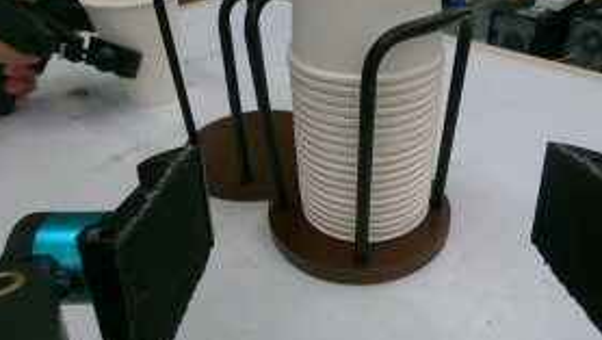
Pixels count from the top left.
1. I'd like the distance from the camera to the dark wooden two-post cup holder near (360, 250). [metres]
approximately 0.233m
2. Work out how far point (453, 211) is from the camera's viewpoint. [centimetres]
approximately 28.3cm
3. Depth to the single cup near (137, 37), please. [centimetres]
approximately 40.4cm
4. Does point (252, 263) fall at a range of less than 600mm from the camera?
yes
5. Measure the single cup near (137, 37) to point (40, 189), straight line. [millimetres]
approximately 146mm
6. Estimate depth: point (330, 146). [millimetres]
approximately 223mm
